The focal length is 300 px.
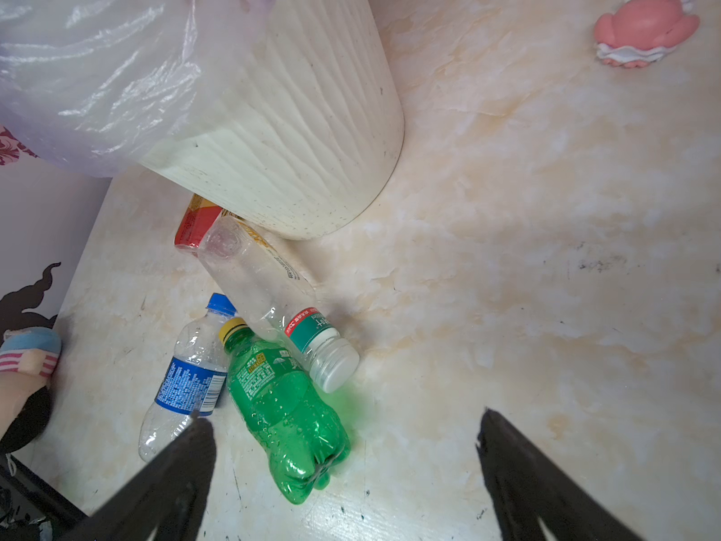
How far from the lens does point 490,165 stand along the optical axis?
0.915 ft

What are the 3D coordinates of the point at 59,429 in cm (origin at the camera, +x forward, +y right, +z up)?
(45.6, -46.7, -22.9)

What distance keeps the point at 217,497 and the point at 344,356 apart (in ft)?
0.660

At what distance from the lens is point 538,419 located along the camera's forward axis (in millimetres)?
212

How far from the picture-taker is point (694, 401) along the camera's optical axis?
18.5 cm

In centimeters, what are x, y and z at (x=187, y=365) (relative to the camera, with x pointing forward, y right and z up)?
(30.3, -17.6, -8.9)

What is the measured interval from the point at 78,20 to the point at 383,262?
0.243 m

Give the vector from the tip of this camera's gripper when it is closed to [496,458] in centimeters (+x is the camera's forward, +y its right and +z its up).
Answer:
(-0.1, 4.5, -0.6)

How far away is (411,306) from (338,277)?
0.276 feet

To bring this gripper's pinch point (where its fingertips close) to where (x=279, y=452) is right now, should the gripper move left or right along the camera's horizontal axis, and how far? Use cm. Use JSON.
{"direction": "left", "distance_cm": 5.7}

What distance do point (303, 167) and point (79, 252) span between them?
735mm

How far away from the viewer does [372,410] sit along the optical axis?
0.261m

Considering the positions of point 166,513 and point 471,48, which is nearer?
point 166,513

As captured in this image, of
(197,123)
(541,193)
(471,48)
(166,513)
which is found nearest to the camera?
(166,513)

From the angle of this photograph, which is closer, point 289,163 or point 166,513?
point 166,513

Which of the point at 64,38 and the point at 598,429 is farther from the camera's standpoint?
the point at 598,429

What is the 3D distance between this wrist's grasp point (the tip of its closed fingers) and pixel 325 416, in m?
0.161

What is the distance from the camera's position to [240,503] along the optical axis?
28.8cm

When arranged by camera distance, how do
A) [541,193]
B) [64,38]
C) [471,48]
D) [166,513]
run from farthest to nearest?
1. [471,48]
2. [541,193]
3. [64,38]
4. [166,513]

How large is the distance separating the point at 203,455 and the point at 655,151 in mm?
323

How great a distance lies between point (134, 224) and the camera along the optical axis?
1.817ft

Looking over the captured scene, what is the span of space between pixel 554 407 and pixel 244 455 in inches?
10.81

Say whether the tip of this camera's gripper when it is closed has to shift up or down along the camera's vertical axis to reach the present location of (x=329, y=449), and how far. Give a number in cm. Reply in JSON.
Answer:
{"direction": "down", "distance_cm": 7.7}

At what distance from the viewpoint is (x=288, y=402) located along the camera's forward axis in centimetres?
24.2

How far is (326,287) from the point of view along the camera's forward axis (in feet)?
1.045

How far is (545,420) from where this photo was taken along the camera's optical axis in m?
0.211

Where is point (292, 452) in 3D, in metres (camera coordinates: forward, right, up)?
(0.224, -0.051, -0.124)
